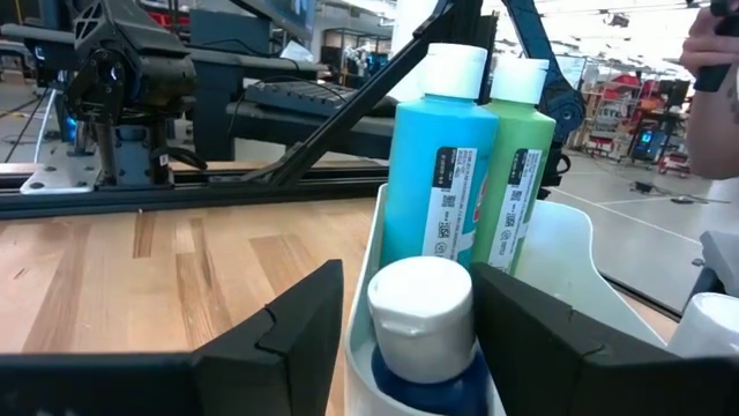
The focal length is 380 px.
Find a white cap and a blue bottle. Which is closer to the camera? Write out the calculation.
White cap: at (520, 74), depth: about 19.4 cm
Blue bottle: at (445, 127), depth: about 16.6 cm
Depths: 16.6 < 19.4
Answer: blue bottle
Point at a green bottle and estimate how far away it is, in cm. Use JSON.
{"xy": [524, 136], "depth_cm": 19.0}
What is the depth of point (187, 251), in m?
0.296
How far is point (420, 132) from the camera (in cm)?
17.3
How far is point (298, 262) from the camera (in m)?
0.300
